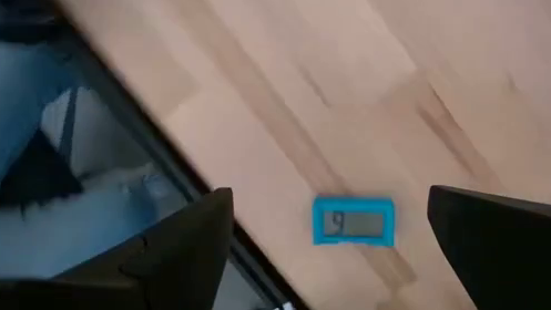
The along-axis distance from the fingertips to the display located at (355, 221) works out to 14.4 cm.
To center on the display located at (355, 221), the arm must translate right.
